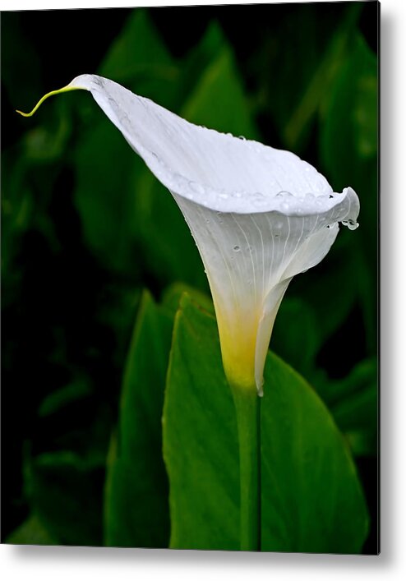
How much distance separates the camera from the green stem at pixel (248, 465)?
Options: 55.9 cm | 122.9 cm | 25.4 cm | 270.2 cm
55.9 cm
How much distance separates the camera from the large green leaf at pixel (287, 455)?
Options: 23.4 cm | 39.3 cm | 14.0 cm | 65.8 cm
65.8 cm
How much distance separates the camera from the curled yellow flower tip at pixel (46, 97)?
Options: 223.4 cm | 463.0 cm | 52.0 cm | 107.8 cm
52.0 cm
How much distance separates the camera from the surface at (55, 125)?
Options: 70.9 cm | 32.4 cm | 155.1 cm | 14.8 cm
70.9 cm
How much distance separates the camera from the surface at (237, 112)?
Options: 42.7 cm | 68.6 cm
68.6 cm
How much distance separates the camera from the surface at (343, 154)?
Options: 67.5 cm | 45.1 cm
67.5 cm
